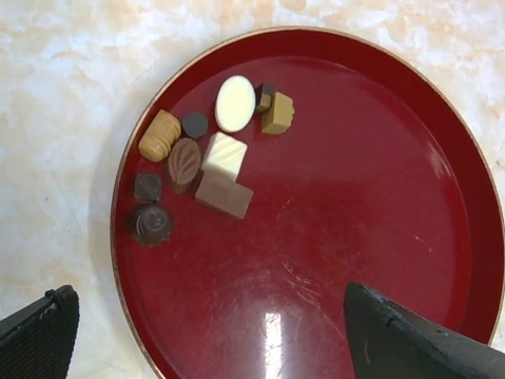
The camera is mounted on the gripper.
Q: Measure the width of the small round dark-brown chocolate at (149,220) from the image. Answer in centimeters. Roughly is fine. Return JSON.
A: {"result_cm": 3}
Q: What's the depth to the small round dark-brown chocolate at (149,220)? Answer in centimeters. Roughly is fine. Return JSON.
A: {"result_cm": 29}
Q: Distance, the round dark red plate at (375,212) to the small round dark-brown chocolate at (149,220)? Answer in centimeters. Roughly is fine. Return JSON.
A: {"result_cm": 18}
